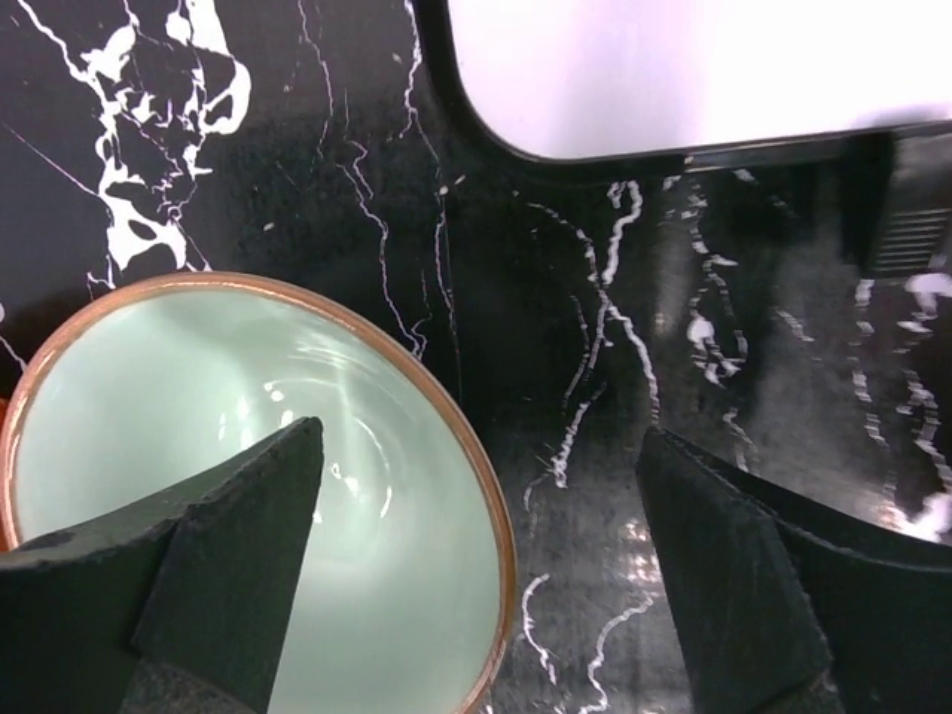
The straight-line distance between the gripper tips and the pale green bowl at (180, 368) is 77 mm.
